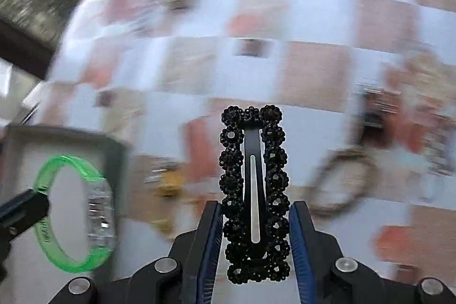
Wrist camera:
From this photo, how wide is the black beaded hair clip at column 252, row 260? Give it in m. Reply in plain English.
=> The breadth of the black beaded hair clip at column 252, row 260 is about 0.026 m.
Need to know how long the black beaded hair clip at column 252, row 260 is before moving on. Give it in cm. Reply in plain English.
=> The length of the black beaded hair clip at column 252, row 260 is about 8.0 cm.
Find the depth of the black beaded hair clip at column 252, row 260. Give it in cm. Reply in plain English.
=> The black beaded hair clip at column 252, row 260 appears at a camera distance of 12.1 cm.
